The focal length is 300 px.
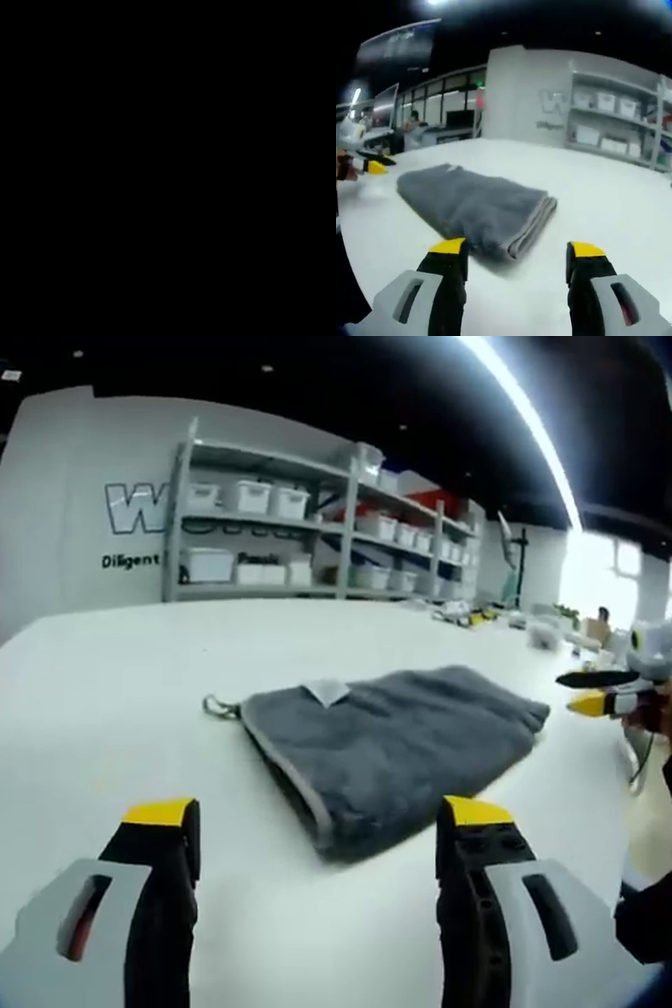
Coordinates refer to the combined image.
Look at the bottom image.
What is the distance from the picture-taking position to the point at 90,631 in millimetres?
511

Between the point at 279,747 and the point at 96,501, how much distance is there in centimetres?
277.5

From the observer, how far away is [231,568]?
90.33 inches

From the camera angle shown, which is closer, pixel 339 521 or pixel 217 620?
pixel 217 620

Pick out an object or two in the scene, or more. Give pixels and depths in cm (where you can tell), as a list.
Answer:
- white desk (57,714)
- grey towel (400,742): 23.1 cm
- pale tag (326,692): 29.1 cm

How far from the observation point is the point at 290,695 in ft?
0.94

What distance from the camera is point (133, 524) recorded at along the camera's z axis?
6.095 feet

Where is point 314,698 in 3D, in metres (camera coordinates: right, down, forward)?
(-0.021, 0.026, 0.283)

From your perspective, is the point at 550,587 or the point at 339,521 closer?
the point at 339,521

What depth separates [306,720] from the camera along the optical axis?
0.25 meters

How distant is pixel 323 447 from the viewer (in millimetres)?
2743

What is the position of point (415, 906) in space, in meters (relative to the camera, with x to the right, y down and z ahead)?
(0.045, 0.125, 0.118)

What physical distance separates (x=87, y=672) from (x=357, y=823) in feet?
1.35

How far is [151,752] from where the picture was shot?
0.21 metres

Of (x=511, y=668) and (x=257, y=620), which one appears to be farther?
(x=257, y=620)

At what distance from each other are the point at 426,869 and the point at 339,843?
5.7cm

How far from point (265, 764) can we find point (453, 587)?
16.146 ft

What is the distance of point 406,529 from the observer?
310.4 centimetres
